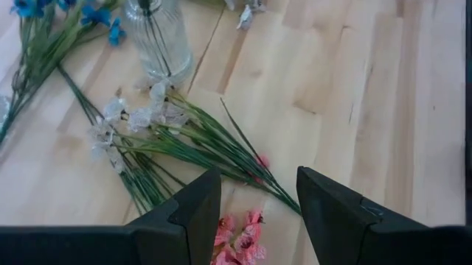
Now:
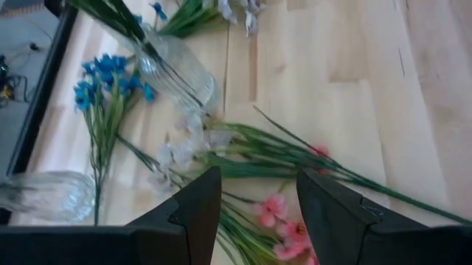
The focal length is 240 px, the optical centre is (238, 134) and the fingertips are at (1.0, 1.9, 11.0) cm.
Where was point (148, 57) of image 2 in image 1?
[138, 5]
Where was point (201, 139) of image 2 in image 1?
[158, 109]
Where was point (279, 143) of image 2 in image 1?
[231, 142]
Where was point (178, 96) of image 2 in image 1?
[151, 56]
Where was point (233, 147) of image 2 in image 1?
[187, 129]
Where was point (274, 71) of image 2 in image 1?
[250, 73]
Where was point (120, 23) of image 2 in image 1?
out of view
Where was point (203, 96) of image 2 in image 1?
[176, 66]
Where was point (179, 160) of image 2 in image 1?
[132, 123]
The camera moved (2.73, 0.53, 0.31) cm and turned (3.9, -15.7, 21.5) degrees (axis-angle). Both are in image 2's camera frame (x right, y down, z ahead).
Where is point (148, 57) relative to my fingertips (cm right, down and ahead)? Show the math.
Same point in image 1: (138, 5)
Lens distortion: small
With the camera's turn undone = (138, 5) rotated by (-3.9, 15.7, -21.5) degrees = (177, 64)
Parallax in x = 177 - 148 = 29 px
Pixels from centre = 177 - 238 = -61 px
Depth = (focal length * move right - pixels from centre * move ahead) / parallax = (240 * 2.73 - (-61) * 0.31) / 29 = (655.2 - (-18.91)) / 29 = 674.11 / 29 = 23.2 cm
Right of the camera = (x - centre x) * depth / focal length = (148 - 238) * 23.2 / 240 = -8.7 cm
Down from the camera = (y - centre y) * depth / focal length = (57 - 134) * 23.2 / 240 = -7.4 cm
Offset = (right, down, depth) - fingertips = (-8.7, -7.4, 23.2) - (1.0, 1.9, 11.0) = (-9.7, -9.3, 12.2) cm
Between the fingers? no
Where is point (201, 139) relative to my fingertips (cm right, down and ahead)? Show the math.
Same point in image 1: (158, 109)
Lens distortion: small
With the camera's turn undone = (158, 109) rotated by (-3.9, 15.7, -21.5) degrees = (225, 144)
Parallax in x = 225 - 201 = 24 px
Pixels from centre = 225 - 238 = -13 px
Depth = (focal length * move right - pixels from centre * move ahead) / parallax = (240 * 2.73 - (-13) * 0.31) / 24 = (655.2 - (-4.03)) / 24 = 659.23 / 24 = 27.5 cm
Right of the camera = (x - centre x) * depth / focal length = (201 - 238) * 27.5 / 240 = -4.2 cm
Down from the camera = (y - centre y) * depth / focal length = (139 - 134) * 27.5 / 240 = 0.6 cm
Offset = (right, down, depth) - fingertips = (-4.2, 0.6, 27.5) - (1.0, 1.9, 11.0) = (-5.2, -1.3, 16.5) cm
Between the fingers? no
